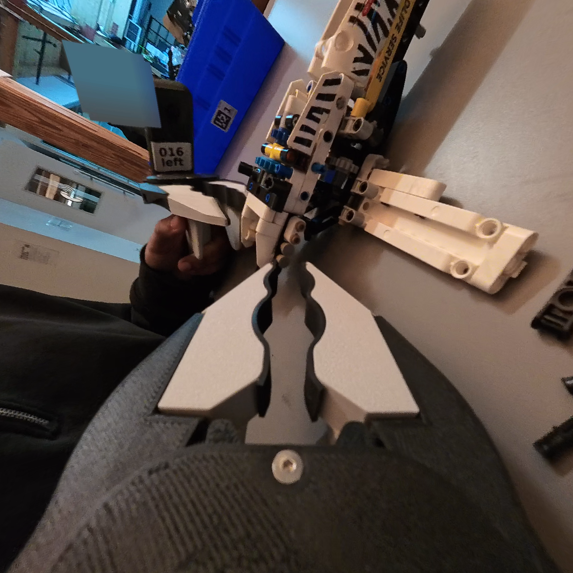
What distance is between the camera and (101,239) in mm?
3953

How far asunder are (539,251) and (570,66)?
0.237ft

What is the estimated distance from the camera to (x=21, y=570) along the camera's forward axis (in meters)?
0.042

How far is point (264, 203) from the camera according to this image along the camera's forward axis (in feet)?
0.489

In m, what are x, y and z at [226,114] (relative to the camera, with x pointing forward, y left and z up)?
(0.426, 0.097, 0.280)

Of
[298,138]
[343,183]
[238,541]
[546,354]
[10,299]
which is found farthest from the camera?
[10,299]

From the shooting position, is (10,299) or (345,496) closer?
(345,496)

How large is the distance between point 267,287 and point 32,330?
0.273m

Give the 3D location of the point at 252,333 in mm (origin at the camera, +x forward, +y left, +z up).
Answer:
(86, 11, -15)

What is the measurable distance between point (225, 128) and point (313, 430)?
1.553ft

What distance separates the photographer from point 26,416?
200mm

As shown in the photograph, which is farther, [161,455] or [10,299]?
[10,299]

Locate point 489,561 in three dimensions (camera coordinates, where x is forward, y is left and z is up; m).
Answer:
(0.039, -0.031, -0.042)

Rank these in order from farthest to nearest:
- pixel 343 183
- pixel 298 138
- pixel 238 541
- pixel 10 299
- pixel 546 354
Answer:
1. pixel 10 299
2. pixel 343 183
3. pixel 298 138
4. pixel 546 354
5. pixel 238 541

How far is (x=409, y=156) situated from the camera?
0.143 meters

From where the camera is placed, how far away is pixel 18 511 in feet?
0.543

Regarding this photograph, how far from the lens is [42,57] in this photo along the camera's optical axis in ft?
15.942

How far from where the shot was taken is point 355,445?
56mm

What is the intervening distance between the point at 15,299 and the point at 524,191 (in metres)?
0.430

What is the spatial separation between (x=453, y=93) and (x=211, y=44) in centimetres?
36.9

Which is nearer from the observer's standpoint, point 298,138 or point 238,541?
point 238,541

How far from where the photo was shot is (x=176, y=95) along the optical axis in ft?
0.805

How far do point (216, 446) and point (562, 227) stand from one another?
12.2 cm
